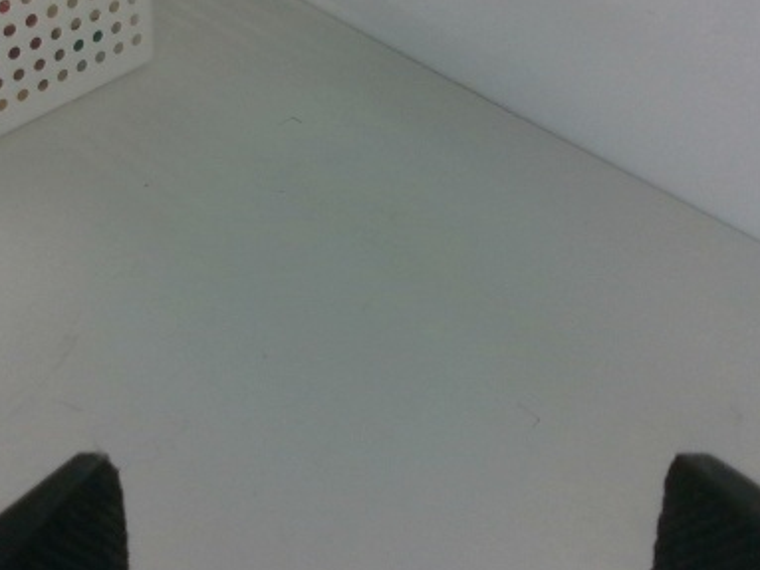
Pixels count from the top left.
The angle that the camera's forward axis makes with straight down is 42 deg.
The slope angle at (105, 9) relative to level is 84 deg.
